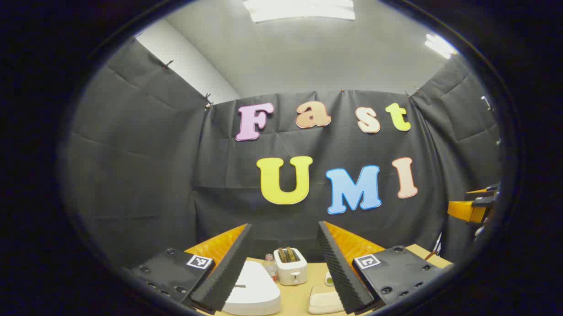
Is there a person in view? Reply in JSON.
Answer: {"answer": "no"}
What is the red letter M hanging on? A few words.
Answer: The M is blue, on a black curtain.
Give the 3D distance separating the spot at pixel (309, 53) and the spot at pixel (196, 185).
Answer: It's about 2.515 meters.
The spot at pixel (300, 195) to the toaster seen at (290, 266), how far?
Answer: About 0.496 meters.
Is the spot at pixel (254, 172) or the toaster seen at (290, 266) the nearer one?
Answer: The toaster seen at (290, 266).
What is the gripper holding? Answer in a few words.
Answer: Nothing, it's empty.
